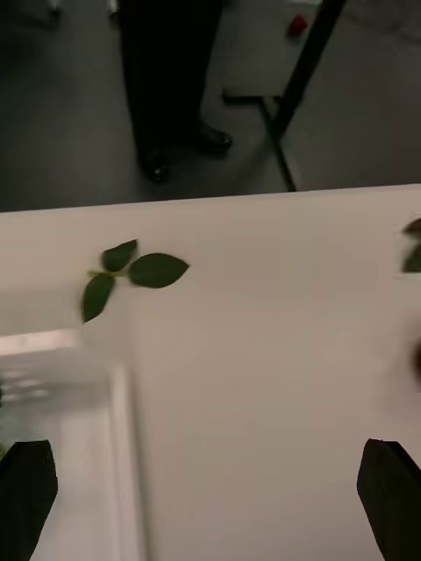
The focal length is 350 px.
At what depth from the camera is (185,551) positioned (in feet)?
1.045

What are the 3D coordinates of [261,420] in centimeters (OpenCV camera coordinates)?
(5.8, 15.2, 37.3)

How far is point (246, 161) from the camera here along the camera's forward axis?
147.9 centimetres

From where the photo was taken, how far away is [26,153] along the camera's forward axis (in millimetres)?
1316

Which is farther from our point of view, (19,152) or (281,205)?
(19,152)

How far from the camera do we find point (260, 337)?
0.407 m

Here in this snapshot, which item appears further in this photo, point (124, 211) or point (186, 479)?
point (124, 211)

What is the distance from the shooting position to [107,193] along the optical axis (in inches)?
51.80

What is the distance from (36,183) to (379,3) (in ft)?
7.469

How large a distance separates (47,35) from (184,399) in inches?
73.56

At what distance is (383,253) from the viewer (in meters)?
0.478

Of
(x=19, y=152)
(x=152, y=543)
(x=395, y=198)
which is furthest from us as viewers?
(x=19, y=152)

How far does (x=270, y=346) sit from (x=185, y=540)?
210 mm

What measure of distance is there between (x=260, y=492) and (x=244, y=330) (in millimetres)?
168

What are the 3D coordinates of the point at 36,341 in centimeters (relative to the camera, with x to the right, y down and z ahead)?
(-12.7, 4.5, 25.2)

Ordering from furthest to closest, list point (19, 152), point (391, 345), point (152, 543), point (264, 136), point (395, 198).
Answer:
point (264, 136)
point (19, 152)
point (395, 198)
point (391, 345)
point (152, 543)

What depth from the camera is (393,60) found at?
6.214ft

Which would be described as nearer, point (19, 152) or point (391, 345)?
point (391, 345)

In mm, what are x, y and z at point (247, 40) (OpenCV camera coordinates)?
(203, -1248, 1765)

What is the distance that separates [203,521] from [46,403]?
7.51 inches

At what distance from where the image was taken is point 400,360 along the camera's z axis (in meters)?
0.424

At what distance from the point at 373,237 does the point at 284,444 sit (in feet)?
1.006

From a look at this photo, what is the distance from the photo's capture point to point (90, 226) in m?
0.424
